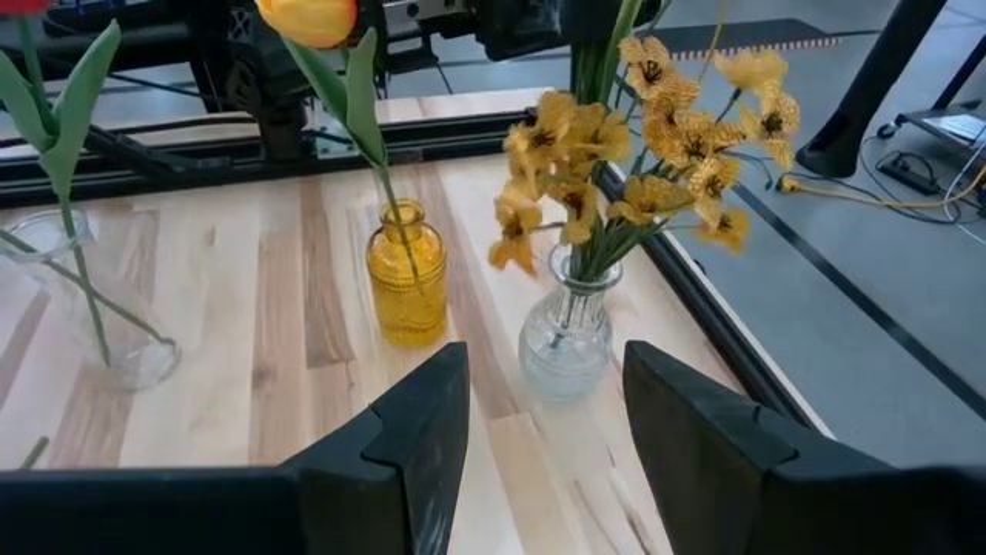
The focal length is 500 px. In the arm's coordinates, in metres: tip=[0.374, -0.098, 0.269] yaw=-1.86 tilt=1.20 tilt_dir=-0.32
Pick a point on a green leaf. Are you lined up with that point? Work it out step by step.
Green leaf: at (80, 93)
Going straight down, the gripper lands: below the image
Error right in the image ≈ -0.233 m
Error up in the image ≈ 0.194 m
Image right, in the arm's axes = (cos(yaw), sin(yaw)) = (cos(-1.86), sin(-1.86)) = (-0.285, -0.958)
Image up, in the arm's axes = (-sin(yaw), cos(yaw)) = (0.958, -0.285)
Move = error right × image right + error up × image up = -0.233 × (-0.285, -0.958) + 0.194 × (0.958, -0.285) = (0.252, 0.168) m
Goal = tip + move = (0.374, -0.098) + (0.252, 0.168) = (0.626, 0.070) m
Length of the move = √(0.252² + 0.168²) = 0.303 m
Lined up (within 0.02 m)? 0.303 ≥ 0.02, so no
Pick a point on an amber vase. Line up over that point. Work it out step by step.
Amber vase: at (409, 299)
Going straight down, the gripper lands: below the image
Error right in the image ≈ -0.071 m
Error up in the image ≈ 0.220 m
Image right, in the arm's axes = (cos(yaw), sin(yaw)) = (cos(-1.86), sin(-1.86)) = (-0.285, -0.958)
Image up, in the arm's axes = (-sin(yaw), cos(yaw)) = (0.958, -0.285)
Move = error right × image right + error up × image up = -0.071 × (-0.285, -0.958) + 0.220 × (0.958, -0.285) = (0.231, 0.005) m
Goal = tip + move = (0.374, -0.098) + (0.231, 0.005) = (0.605, -0.093) m
Length of the move = √(0.231² + 0.005²) = 0.231 m
Lined up before the move (within 0.02 m)? 0.231 ≥ 0.02, so no
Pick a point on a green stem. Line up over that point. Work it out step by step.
Green stem: at (28, 248)
Going straight down, the gripper lands: below the image
Error right in the image ≈ -0.301 m
Error up in the image ≈ 0.177 m
Image right, in the arm's axes = (cos(yaw), sin(yaw)) = (cos(-1.86), sin(-1.86)) = (-0.285, -0.958)
Image up, in the arm's axes = (-sin(yaw), cos(yaw)) = (0.958, -0.285)
Move = error right × image right + error up × image up = -0.301 × (-0.285, -0.958) + 0.177 × (0.958, -0.285) = (0.255, 0.238) m
Goal = tip + move = (0.374, -0.098) + (0.255, 0.238) = (0.629, 0.140) m
Length of the move = √(0.255² + 0.238²) = 0.349 m
Lined up before the move (within 0.02 m)? 0.349 ≥ 0.02, so no
